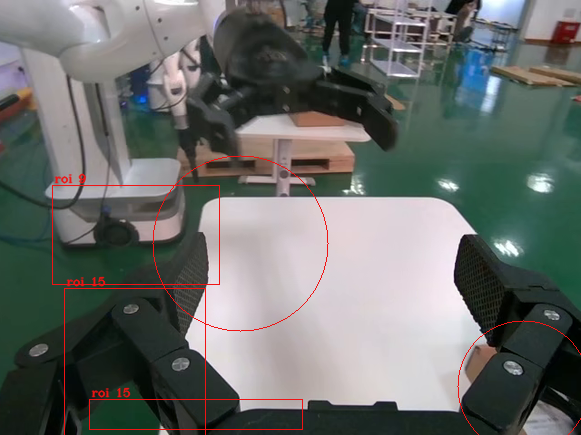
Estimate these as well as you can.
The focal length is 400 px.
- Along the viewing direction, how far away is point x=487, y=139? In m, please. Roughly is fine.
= 2.7
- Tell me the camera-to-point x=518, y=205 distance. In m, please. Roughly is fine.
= 2.0
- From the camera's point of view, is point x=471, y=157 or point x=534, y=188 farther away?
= point x=471, y=157
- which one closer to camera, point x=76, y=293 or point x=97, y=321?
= point x=97, y=321
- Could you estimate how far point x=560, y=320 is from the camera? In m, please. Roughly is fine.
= 0.1
